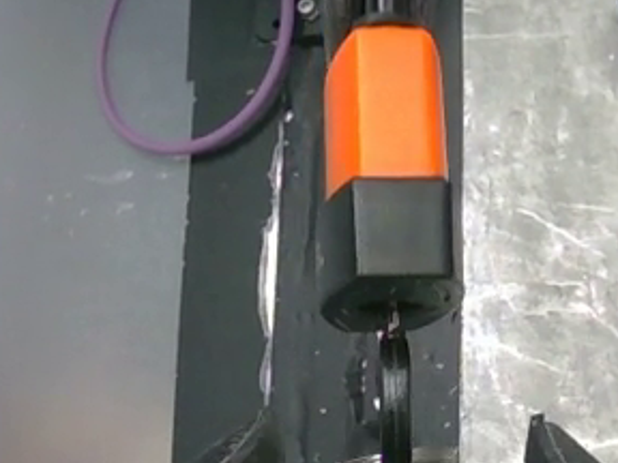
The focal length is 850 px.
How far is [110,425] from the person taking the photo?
0.475 meters

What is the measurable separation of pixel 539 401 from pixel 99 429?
24.2 cm

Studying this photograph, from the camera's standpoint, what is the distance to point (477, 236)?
1.449ft

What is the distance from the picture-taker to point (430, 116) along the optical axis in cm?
13.2

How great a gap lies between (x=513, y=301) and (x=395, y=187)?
0.313 metres

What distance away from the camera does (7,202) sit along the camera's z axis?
21.60 inches

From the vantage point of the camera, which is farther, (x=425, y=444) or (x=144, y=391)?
(x=144, y=391)

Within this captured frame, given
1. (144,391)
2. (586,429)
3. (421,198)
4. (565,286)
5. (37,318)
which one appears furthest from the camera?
(37,318)

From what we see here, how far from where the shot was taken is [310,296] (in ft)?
1.510

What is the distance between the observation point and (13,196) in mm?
549

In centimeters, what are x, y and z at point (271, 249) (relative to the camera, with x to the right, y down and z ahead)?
(-2.0, 1.1, 47.5)

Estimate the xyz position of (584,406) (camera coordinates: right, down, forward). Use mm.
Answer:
(135, 85, 394)

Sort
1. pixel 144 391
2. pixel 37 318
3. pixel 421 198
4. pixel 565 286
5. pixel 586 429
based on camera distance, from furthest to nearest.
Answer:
pixel 37 318
pixel 144 391
pixel 565 286
pixel 586 429
pixel 421 198

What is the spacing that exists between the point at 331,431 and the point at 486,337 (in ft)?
0.308

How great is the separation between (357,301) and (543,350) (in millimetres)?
302

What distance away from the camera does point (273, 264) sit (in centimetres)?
47.2

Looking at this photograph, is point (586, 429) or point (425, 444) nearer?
point (586, 429)

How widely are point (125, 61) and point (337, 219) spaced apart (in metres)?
0.449

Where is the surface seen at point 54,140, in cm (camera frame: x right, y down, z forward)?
(-15.3, -5.4, 55.2)

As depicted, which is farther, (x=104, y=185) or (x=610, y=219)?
(x=104, y=185)

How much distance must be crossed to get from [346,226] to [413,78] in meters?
0.026

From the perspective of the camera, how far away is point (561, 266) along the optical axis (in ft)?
1.382

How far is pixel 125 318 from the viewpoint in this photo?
49.4 centimetres
